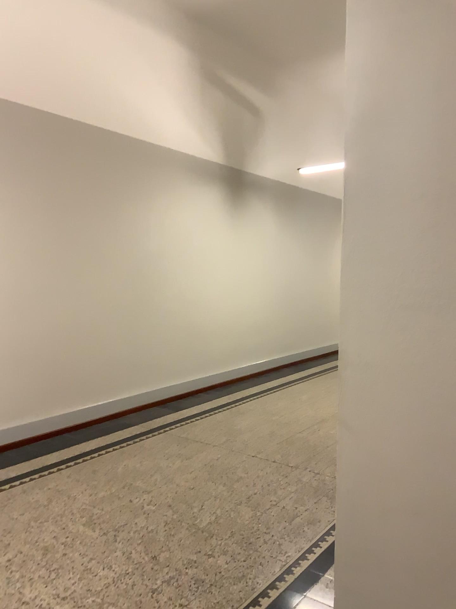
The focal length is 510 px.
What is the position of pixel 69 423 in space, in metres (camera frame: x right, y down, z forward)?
(-1.52, 1.21, 4.87)

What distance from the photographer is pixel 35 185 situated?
14.9 ft

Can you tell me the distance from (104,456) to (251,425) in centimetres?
151

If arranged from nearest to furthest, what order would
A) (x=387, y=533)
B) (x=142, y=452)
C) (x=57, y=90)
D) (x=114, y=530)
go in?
(x=387, y=533)
(x=114, y=530)
(x=142, y=452)
(x=57, y=90)

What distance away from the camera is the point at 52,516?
315 centimetres

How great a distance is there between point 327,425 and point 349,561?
3504 millimetres

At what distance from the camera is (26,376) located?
452 centimetres

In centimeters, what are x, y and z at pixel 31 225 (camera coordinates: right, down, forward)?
(-175, -64, 452)

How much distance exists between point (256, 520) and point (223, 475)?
2.33 ft

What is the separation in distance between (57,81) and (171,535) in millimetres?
4023

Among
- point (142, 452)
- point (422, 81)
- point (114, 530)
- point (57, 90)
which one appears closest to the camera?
point (422, 81)

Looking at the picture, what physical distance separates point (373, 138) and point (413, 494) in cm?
102

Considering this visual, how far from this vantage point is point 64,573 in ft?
8.43

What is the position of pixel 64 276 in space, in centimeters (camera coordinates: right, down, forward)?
(-156, -21, 485)

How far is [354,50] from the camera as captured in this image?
4.95 feet

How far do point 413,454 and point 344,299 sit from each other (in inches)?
18.9

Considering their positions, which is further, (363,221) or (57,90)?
(57,90)

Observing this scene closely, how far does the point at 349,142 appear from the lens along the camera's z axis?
1.53 meters

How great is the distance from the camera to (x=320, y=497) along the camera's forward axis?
3.47m

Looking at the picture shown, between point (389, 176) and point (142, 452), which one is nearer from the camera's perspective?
point (389, 176)

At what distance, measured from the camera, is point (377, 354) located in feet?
4.87

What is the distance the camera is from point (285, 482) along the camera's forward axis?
3688 millimetres
